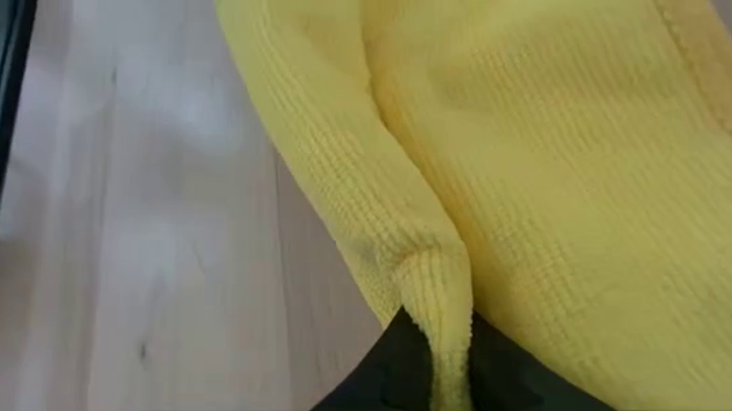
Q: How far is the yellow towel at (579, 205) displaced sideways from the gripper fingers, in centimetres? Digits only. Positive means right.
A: 2.8
